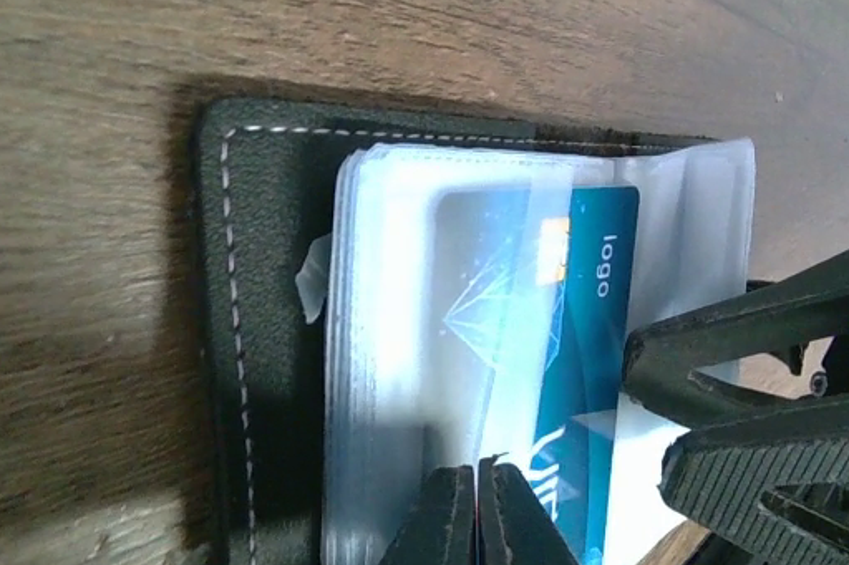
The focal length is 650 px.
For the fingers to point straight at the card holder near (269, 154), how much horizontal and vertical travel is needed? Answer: 23 millimetres to the left and 53 millimetres up.
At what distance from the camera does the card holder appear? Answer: 72 millimetres.
